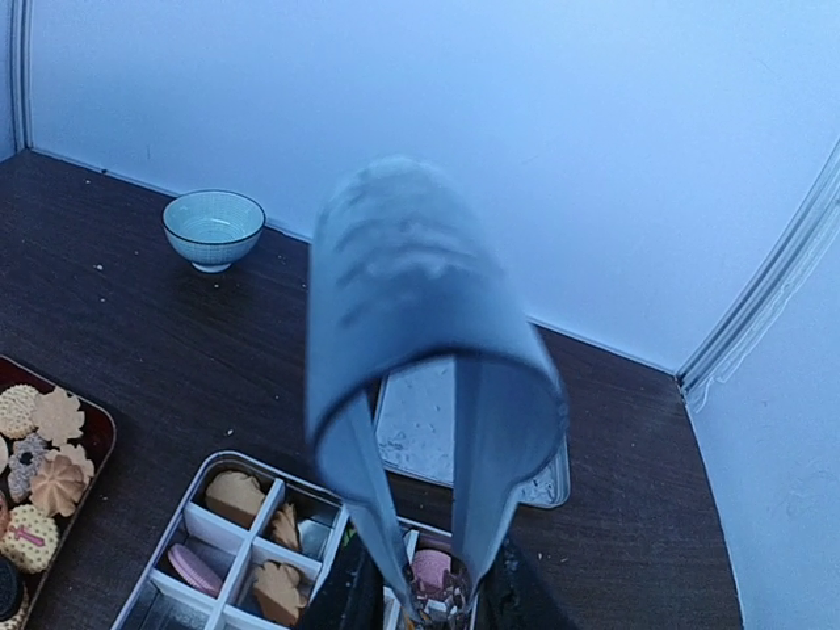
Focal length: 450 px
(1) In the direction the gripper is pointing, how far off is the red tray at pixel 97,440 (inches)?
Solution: Approx. 5 inches.
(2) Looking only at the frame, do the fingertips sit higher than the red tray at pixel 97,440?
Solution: No.
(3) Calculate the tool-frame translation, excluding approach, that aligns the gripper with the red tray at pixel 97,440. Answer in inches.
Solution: 10 inches left, 4 inches down.
